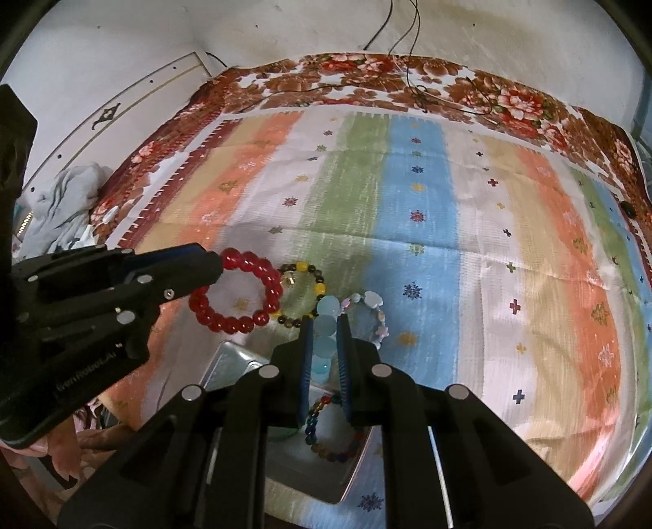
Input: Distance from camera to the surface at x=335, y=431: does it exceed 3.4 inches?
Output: Yes.
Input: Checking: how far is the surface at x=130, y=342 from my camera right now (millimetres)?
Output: The camera is 61 millimetres from the surface at x=130, y=342.
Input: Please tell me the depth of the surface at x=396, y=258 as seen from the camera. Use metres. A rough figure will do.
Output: Around 0.30 metres.
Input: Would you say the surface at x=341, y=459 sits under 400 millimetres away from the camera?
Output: Yes.
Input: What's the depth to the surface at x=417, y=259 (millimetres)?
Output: Depth: 298 millimetres.
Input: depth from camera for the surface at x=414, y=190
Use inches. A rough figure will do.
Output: The depth is 14 inches.
